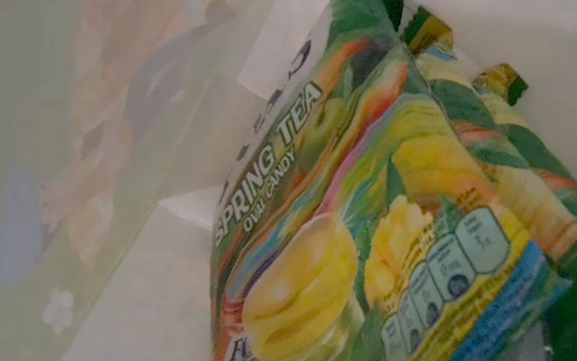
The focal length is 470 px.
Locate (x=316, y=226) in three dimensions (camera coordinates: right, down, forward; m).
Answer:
(0.009, 0.013, 0.139)

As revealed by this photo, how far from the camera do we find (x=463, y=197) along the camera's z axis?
0.09 m

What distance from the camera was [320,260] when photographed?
134 millimetres

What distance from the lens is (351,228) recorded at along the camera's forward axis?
4.91 inches

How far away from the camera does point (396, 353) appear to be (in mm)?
101

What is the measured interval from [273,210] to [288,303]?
0.03m

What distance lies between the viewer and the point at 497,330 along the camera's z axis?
82 millimetres

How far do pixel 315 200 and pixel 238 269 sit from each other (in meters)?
0.04

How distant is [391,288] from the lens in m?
0.11

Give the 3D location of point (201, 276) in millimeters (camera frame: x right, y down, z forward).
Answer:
(-35, 41, 226)

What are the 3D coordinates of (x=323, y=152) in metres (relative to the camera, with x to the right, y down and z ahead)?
(0.012, -0.008, 0.144)

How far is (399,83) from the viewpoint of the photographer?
126mm

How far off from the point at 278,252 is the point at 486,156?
7.1 centimetres

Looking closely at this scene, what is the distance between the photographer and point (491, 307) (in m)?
0.08

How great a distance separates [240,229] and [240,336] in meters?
0.04

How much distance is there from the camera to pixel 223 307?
0.17 meters
